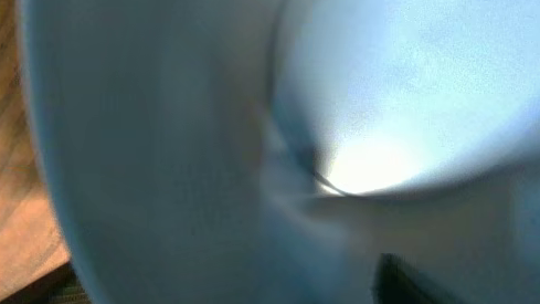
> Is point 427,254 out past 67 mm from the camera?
yes
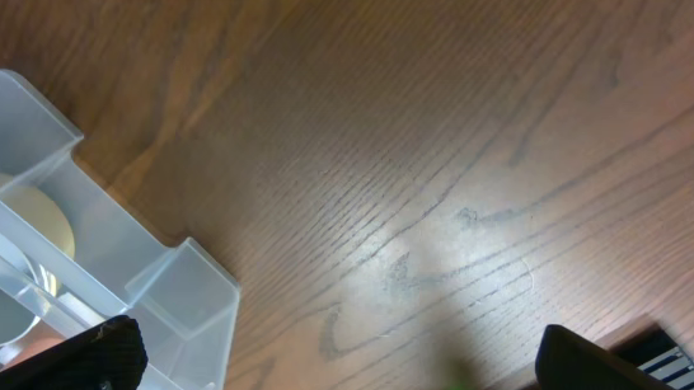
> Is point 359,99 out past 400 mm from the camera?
no
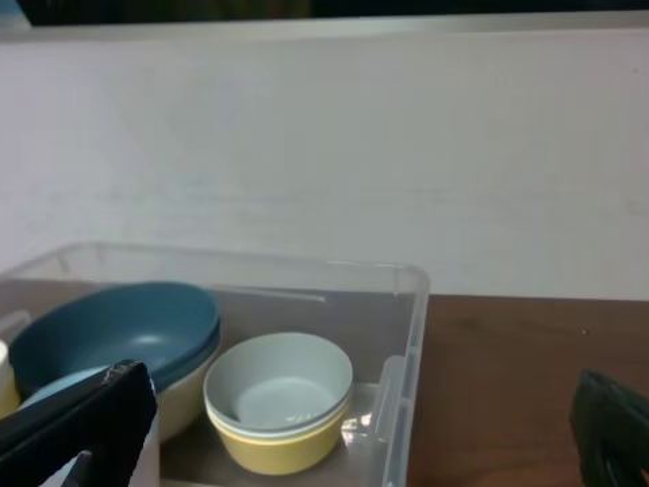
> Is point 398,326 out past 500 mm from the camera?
no
